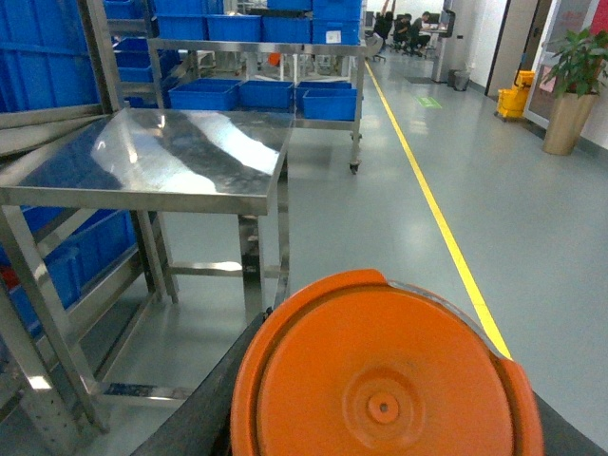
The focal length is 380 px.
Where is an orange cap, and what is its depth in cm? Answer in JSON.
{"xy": [385, 375], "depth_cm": 6.6}
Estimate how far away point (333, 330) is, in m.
0.068
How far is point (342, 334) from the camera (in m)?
0.068
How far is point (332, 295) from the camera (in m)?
0.070
